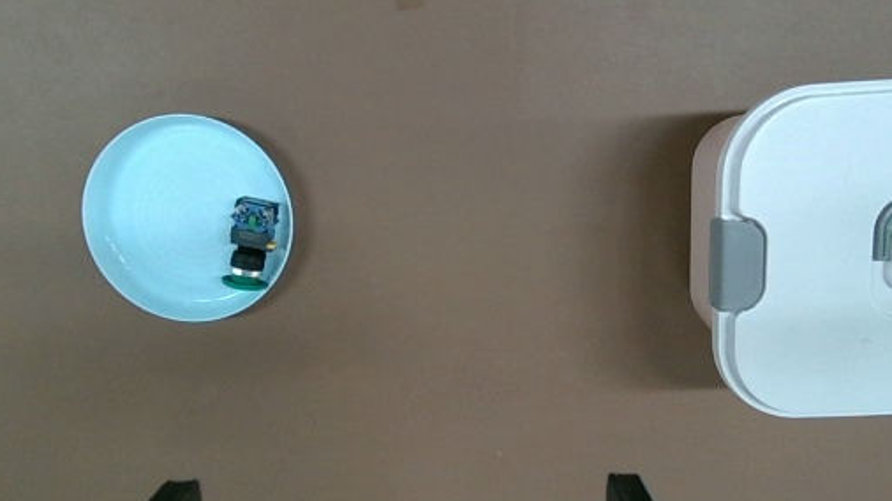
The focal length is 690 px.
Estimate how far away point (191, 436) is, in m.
0.658
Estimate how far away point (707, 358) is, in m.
0.644
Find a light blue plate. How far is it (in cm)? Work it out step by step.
Position in the image: (161, 191)
Opposite edges: (83, 217), (291, 217)
Size in the image = 291 - 83 = 208 px
Actual size ≈ 18.4 cm
Depth = focal length * actual size / size in the image = 690 * 18.4 / 208 = 61.0 cm
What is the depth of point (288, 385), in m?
0.649
